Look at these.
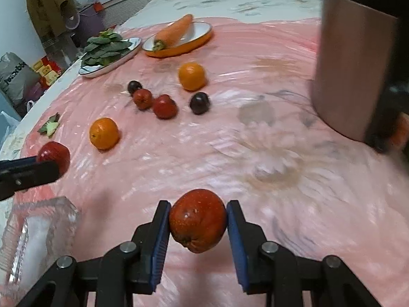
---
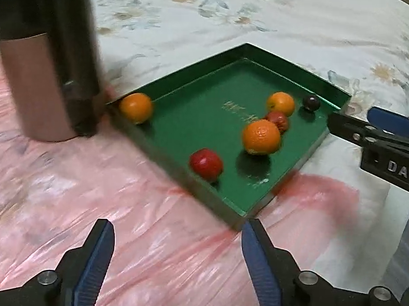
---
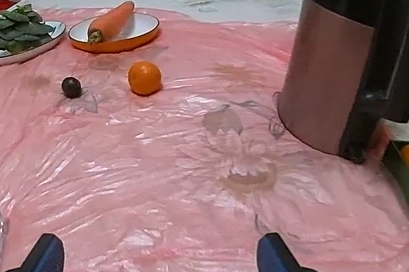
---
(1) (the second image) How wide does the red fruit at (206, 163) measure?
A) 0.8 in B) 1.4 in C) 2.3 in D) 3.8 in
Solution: B
